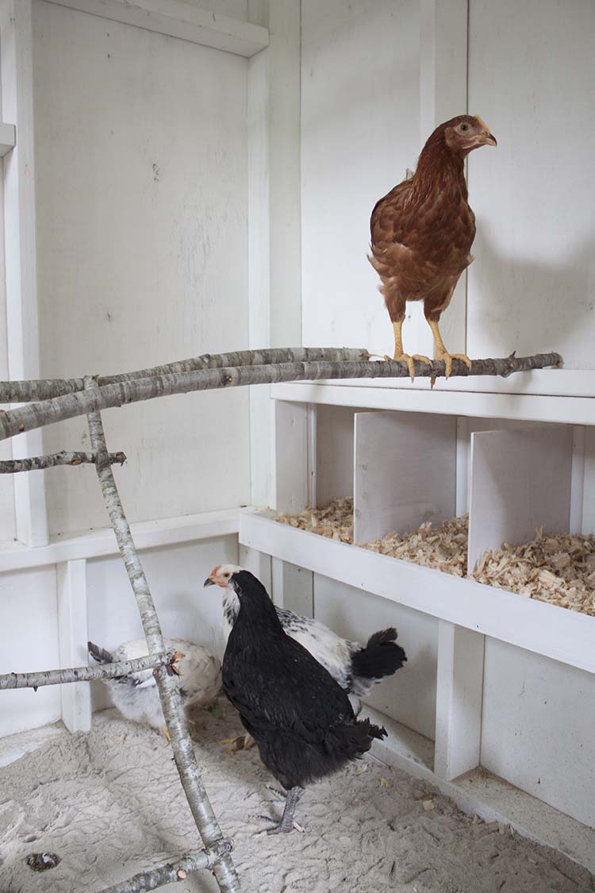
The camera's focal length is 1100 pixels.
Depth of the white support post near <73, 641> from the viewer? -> 2.12 m or so.
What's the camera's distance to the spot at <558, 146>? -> The camera is 1.78 m from the spot at <558, 146>.
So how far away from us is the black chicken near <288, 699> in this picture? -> Roughly 1.78 m.
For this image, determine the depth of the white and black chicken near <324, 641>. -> 1.99 m.
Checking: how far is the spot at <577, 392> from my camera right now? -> Its depth is about 1.62 m.
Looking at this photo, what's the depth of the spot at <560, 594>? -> The camera is 1.68 m from the spot at <560, 594>.
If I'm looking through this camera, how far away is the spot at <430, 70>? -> 1.87 m or so.
